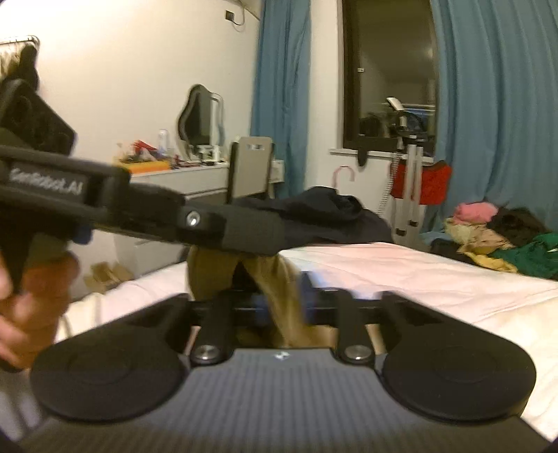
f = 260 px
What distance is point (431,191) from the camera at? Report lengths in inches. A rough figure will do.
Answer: Estimated at 44 inches.
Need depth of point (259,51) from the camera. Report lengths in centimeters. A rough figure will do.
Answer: 196 centimeters from the camera.
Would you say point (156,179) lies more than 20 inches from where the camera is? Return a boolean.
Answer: true
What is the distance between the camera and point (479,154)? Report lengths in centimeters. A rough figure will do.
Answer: I'd estimate 113 centimeters.
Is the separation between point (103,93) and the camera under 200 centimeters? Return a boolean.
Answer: true
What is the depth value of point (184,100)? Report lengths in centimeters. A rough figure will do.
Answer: Maybe 157 centimeters.
